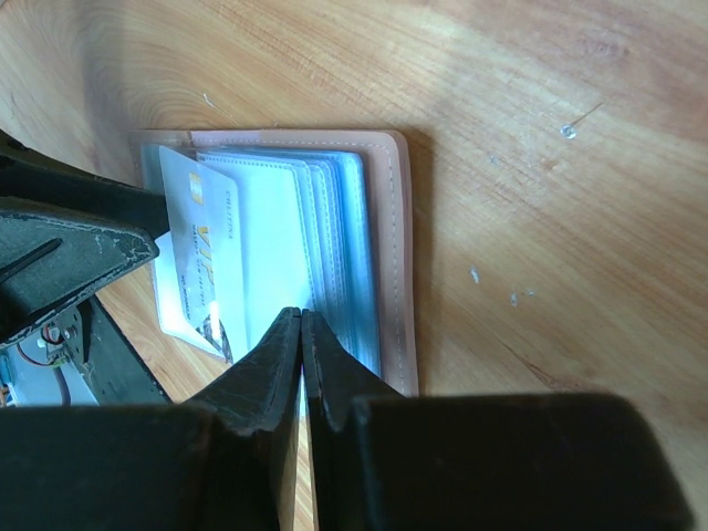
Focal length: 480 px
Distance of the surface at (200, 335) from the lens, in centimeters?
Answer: about 20.6 cm
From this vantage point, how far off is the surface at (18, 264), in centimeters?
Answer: about 16.8 cm
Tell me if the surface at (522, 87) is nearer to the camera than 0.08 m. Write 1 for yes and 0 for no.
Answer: 0
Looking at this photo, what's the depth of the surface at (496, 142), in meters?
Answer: about 0.109 m
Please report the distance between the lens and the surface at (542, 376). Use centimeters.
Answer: about 12.0 cm
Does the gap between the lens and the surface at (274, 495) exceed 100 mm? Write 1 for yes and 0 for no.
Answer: 0
